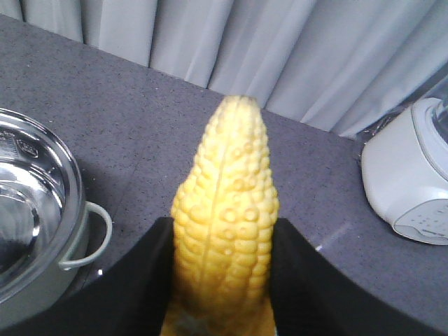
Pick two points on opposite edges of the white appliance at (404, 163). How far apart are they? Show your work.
True size ≈ 21.3 cm
Edges: (404, 110), (404, 236)
Apparent size = 236 − 110 = 126 px
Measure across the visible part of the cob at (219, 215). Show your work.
True size ≈ 3.4 cm
Edges: (171, 214), (275, 218)
Apparent size = √((275 − 171)² + (218 − 214)²) = 104 px
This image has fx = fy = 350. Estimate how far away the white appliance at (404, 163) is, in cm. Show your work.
Depth = focal length × true size ÷ apparent size = 350 × 21.3 ÷ 126 = 59.2 cm
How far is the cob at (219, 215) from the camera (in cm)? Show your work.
Depth = focal length × true size ÷ apparent size = 350 × 3.4 ÷ 104 = 11.4 cm
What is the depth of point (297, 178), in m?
0.631
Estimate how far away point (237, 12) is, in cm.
58.0
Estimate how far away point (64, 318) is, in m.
0.062
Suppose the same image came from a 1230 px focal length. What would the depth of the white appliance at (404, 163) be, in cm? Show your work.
Depth = focal length × true size ÷ apparent size = 1230 × 21.3 ÷ 126 = 207.9 cm
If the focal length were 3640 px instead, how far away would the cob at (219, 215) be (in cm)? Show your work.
Depth = focal length × true size ÷ apparent size = 3640 × 3.4 ÷ 104 = 119.0 cm
